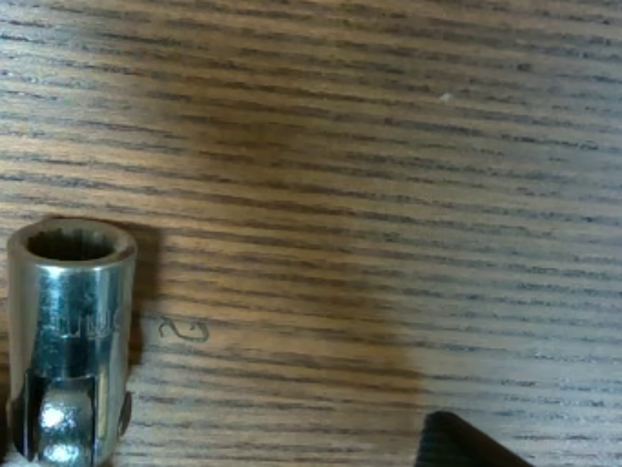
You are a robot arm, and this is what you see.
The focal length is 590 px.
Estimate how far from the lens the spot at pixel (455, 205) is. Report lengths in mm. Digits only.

92

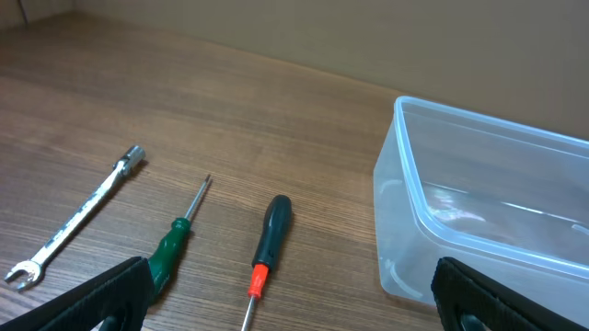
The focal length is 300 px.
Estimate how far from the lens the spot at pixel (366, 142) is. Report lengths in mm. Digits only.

412

